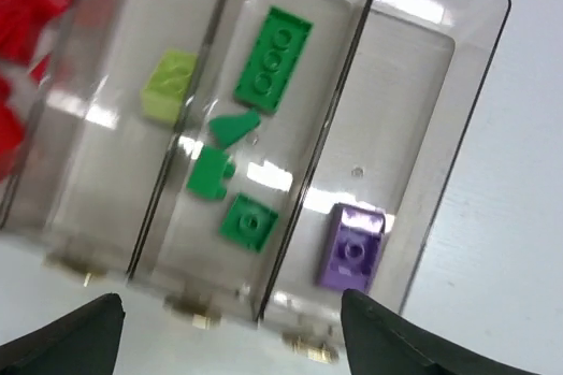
Input: left/right distance from the fingertips to the green brick located at x=283, y=34
Tell me briefly.
Output: 0.031 metres right or so.
Input: Looking at the gripper, is the purple block located at x=357, y=228 off to its left or its right? Tell me briefly.
Output: Right.
Input: Along the approach direction, how far is the purple block located at x=357, y=228 past the fingertips? Tell me briefly.
Output: About 0.109 metres, forward only.
Input: What's the remaining forward stroke to the green brick located at x=283, y=34? Tell me briefly.
Output: Close to 0.213 metres.
